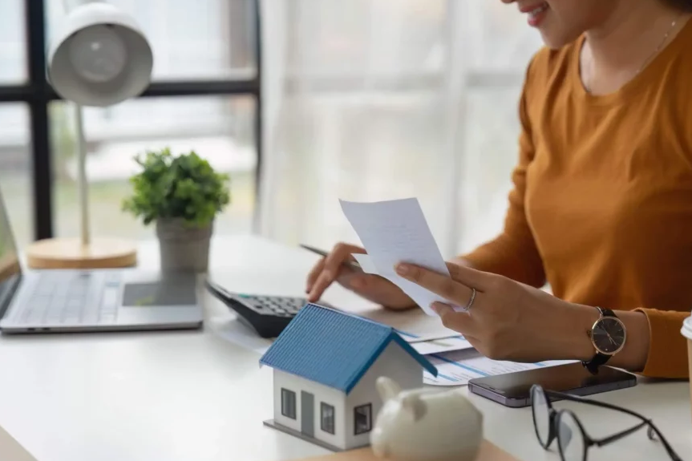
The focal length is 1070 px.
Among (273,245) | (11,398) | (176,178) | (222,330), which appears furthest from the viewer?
(273,245)

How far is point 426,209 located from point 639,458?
7.19 feet

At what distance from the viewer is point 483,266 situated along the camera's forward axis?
5.64 feet

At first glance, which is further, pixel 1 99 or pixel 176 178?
pixel 1 99

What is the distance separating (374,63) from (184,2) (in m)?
0.57

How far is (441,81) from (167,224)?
57.5 inches

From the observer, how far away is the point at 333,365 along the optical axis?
0.98m

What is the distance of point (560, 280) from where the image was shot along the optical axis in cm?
168

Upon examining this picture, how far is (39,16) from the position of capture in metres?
2.72

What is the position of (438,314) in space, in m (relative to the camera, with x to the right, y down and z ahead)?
(0.10, 0.09, 1.20)

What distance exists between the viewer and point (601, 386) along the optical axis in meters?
1.18

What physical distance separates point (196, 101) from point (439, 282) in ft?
6.88

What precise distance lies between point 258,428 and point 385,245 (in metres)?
0.23

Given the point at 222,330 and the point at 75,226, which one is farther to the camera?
the point at 75,226

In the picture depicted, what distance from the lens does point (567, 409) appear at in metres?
1.04

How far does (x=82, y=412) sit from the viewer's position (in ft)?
3.73

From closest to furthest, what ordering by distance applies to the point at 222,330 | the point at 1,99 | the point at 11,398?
the point at 11,398 → the point at 222,330 → the point at 1,99

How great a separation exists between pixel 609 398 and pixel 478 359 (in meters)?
0.19

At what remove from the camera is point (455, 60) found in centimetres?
306

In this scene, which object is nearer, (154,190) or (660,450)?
(660,450)

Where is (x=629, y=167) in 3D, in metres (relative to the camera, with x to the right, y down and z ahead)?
(0.40, -0.09, 1.49)

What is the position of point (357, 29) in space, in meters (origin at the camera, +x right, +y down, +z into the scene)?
(0.03, -0.55, 2.93)

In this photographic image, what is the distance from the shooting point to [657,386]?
3.96 feet
